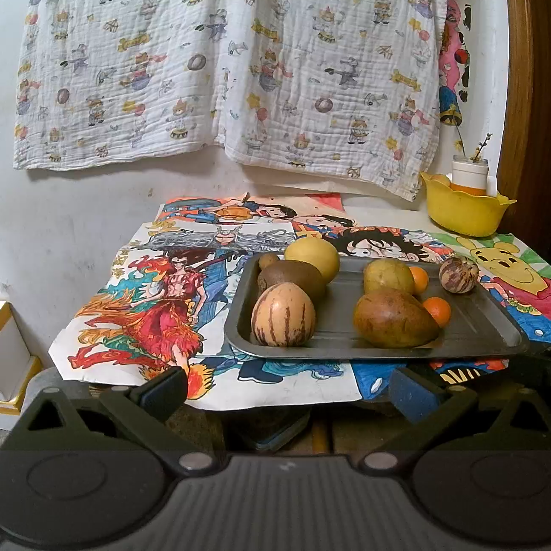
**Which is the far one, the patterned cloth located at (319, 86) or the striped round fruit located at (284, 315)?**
The patterned cloth.

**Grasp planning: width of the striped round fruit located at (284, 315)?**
Roughly 50mm.

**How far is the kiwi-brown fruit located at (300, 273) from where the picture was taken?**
Roughly 300mm.

